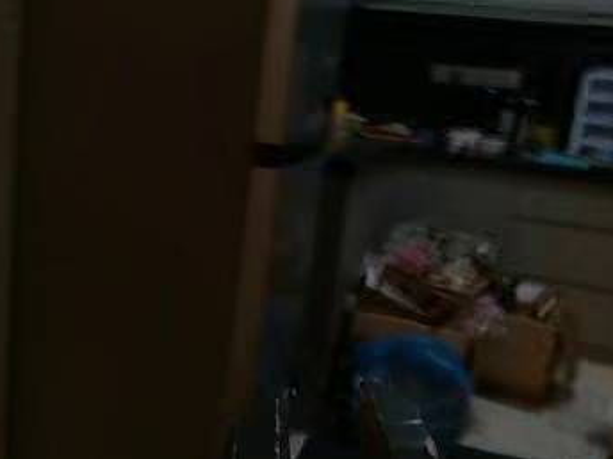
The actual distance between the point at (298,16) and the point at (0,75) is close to 51 cm.
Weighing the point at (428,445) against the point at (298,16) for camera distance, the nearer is the point at (428,445).
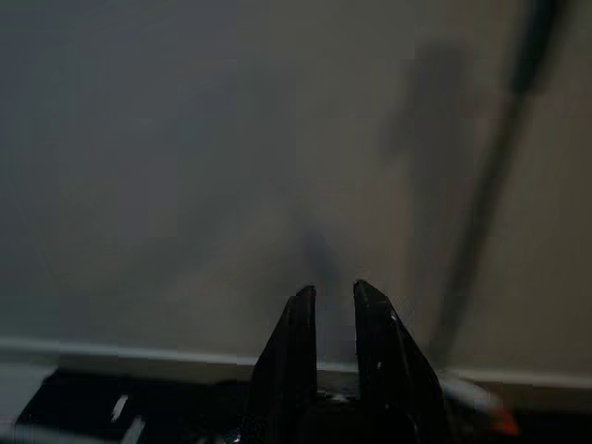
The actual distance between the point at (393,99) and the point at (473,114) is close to 9 cm.
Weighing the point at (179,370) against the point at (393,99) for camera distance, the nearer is the point at (393,99).
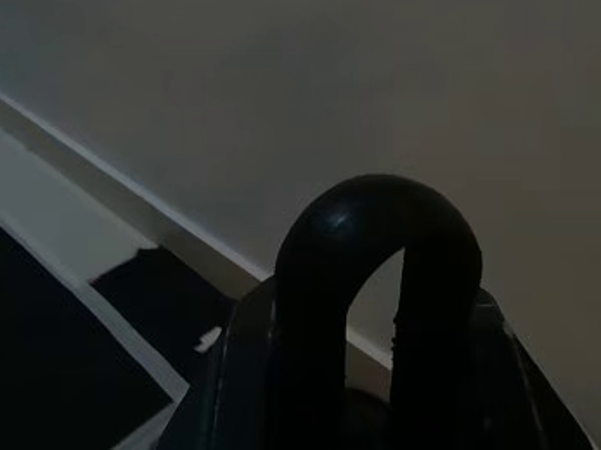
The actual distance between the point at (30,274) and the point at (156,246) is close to 20 cm.
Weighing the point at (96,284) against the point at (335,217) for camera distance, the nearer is the point at (335,217).
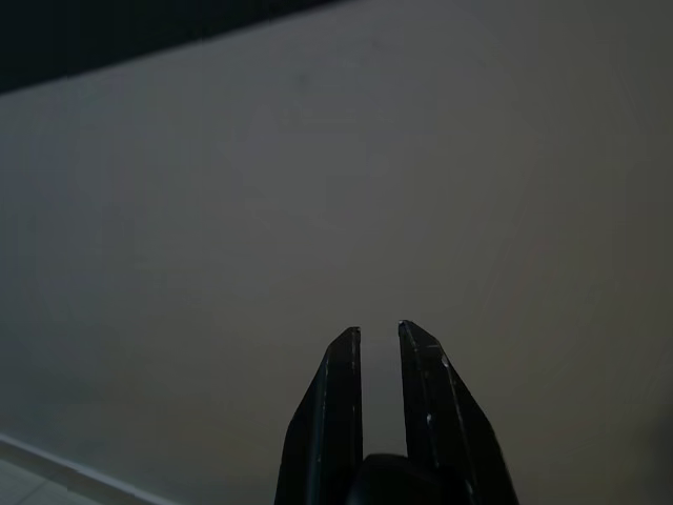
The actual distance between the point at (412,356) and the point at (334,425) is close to 3 cm.
